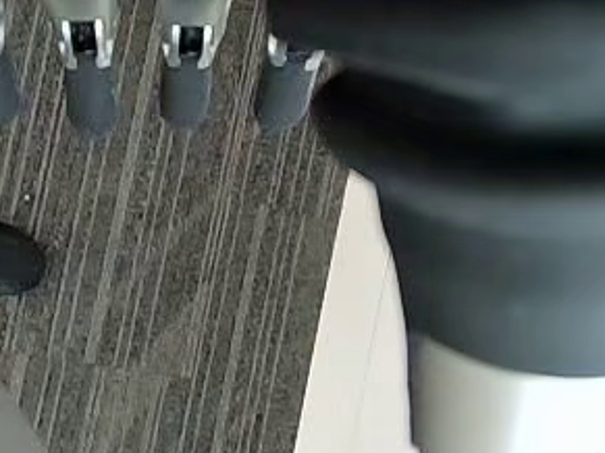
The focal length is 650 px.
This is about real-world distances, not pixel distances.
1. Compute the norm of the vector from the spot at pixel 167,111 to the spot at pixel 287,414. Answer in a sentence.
The real-world distance between the spot at pixel 167,111 and the spot at pixel 287,414 is approximately 60.8 cm.
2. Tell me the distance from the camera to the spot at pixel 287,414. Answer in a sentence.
Along the camera's viewing axis, the spot at pixel 287,414 is 72.8 cm out.
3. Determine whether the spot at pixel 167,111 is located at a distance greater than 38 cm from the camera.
no
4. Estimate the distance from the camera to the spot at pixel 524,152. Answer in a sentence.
The scene depth at the spot at pixel 524,152 is 5.2 cm.
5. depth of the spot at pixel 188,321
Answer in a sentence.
Judging by eye, the spot at pixel 188,321 is 67.1 cm from the camera.
